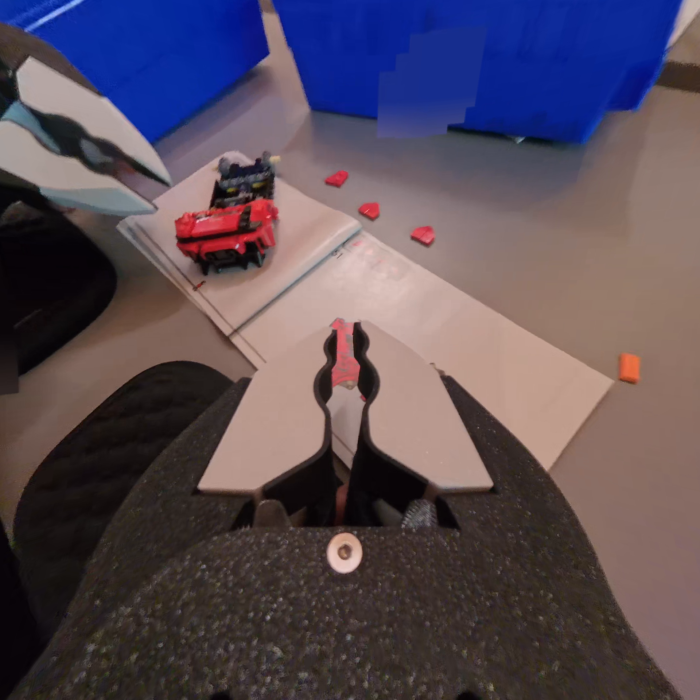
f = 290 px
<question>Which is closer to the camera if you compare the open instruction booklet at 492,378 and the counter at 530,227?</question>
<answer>the open instruction booklet</answer>
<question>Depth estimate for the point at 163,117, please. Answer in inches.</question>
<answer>12.6 in</answer>
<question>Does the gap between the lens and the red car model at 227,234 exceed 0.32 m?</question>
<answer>no</answer>
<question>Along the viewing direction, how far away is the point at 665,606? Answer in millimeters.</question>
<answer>116 mm</answer>
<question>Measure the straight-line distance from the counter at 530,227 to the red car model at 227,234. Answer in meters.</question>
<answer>0.215 m</answer>
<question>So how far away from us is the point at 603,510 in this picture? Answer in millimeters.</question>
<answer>132 mm</answer>
